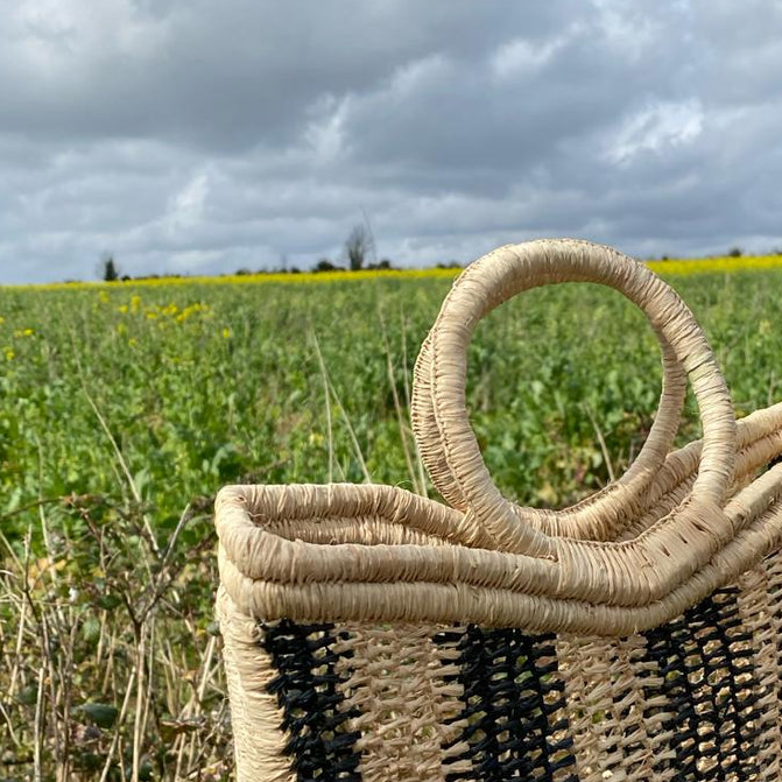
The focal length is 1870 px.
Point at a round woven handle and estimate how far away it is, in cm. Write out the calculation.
Pixel: (456, 427)
Opposite edges: (415, 392), (730, 399)
Size in pixels = √((730 - 415)² + (399 - 392)²) = 315 px
Real size ≈ 13.6 cm
Distance = focal length × real size / size in pixels = 1870 × 13.6 / 315 = 80.7 cm
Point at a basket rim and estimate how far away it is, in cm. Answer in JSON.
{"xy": [579, 568], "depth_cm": 78.7}
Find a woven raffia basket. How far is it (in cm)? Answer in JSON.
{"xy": [558, 712], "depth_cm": 80.7}
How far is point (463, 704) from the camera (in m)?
0.78
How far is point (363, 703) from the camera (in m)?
0.76
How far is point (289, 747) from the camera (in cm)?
74.6
